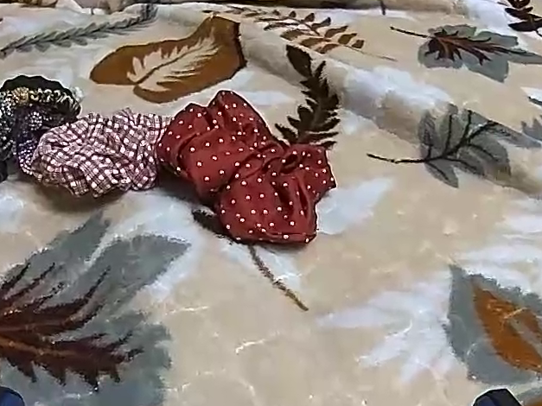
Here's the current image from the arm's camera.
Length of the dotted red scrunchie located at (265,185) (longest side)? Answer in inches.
Roughly 3 in.
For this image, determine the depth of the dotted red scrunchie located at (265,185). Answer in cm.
I'd estimate 26 cm.
